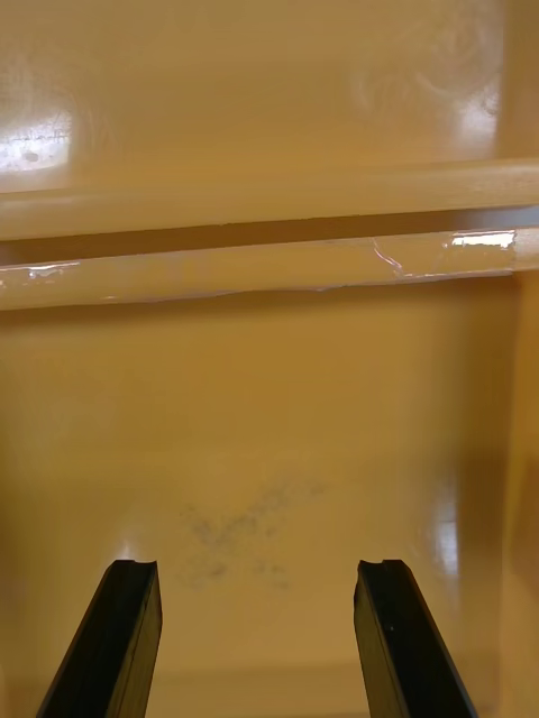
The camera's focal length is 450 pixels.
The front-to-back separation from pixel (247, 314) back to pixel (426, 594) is 0.04m.
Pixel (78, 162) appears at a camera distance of 0.20m.
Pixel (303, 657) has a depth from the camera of 0.27m.
